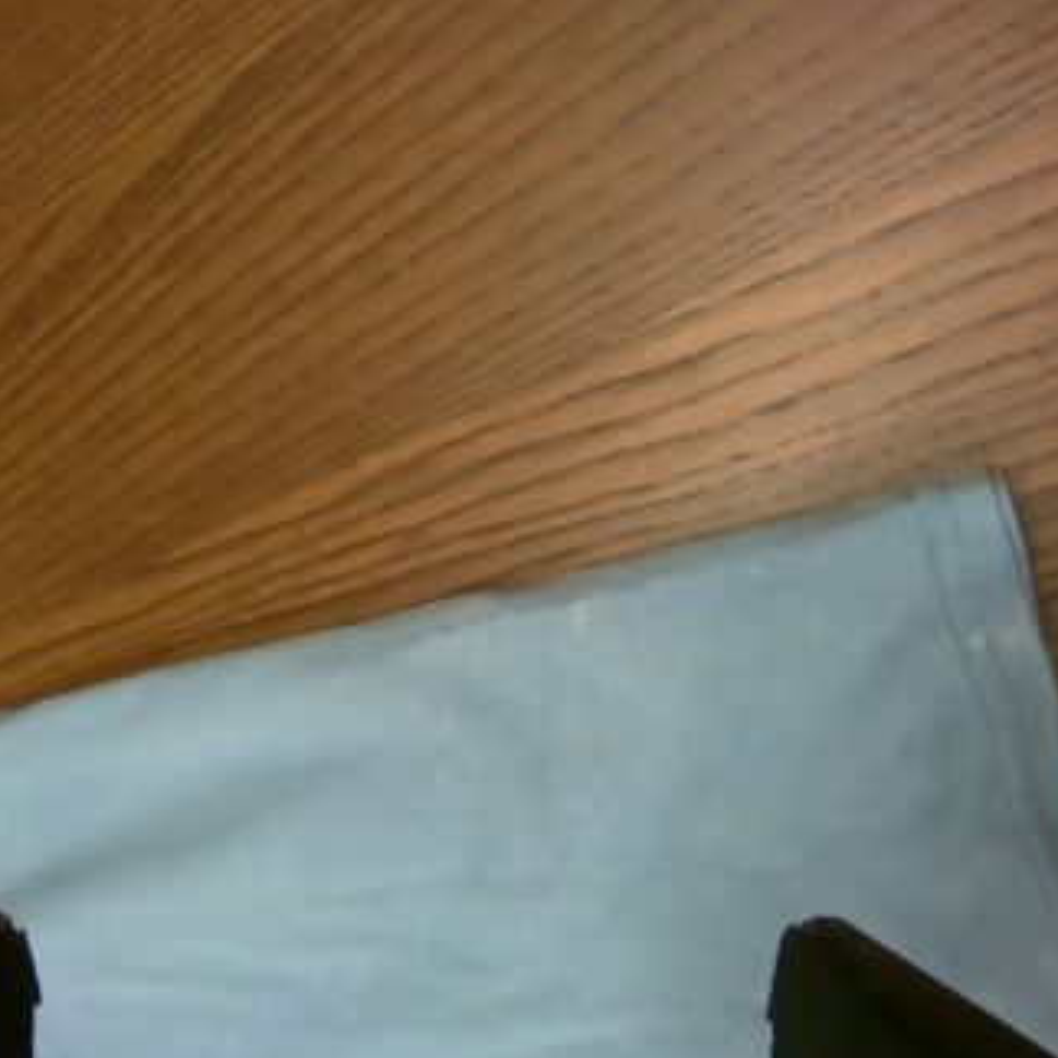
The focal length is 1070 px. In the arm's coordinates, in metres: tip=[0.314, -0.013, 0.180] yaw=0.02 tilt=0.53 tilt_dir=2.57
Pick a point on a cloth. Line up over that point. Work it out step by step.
Cloth: at (404, 859)
Going straight down, the gripper lands at: (740, 625)
Error right in the picture ≈ -0.092 m
Error up in the picture ≈ -0.078 m
Picture right, in the arm's axes = (cos(yaw), sin(yaw)) = (cos(0.02), sin(0.02)) = (1.000, 0.020)
Picture up, in the arm's axes = (-sin(yaw), cos(yaw)) = (-0.020, 1.000)
Move = error right * picture right + error up * picture up = -0.092 * (1.000, 0.020) + (-0.078) * (-0.020, 1.000) = (-0.090, -0.080) m
New position = tip + move = (0.314, -0.013) + (-0.090, -0.080) = (0.224, -0.093) m
Distance to move = sqrt((-0.090)^2 + (-0.080)^2) = 0.120 m
Lined up before moving (within 0.02 m)? 0.120 >= 0.02, so no
